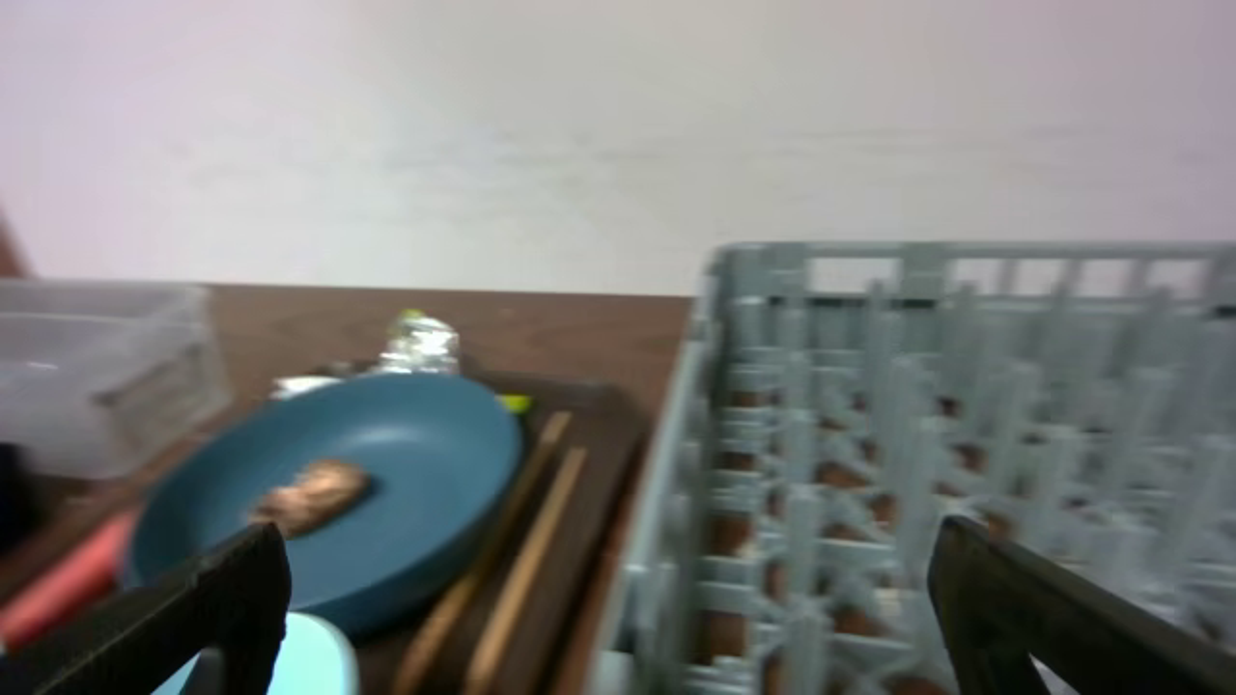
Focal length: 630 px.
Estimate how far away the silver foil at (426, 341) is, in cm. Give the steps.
Physical size: about 5.8 cm
Endpoints: (390, 340), (459, 342)
Size in pixels = sqrt((459 - 390)^2 + (342 - 340)^2) = 69 px
Depth = focal length * physical size / size in pixels = 630 * 5.8 / 69 = 53.0 cm
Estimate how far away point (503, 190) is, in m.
0.632
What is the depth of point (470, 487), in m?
0.377
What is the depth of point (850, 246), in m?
0.453
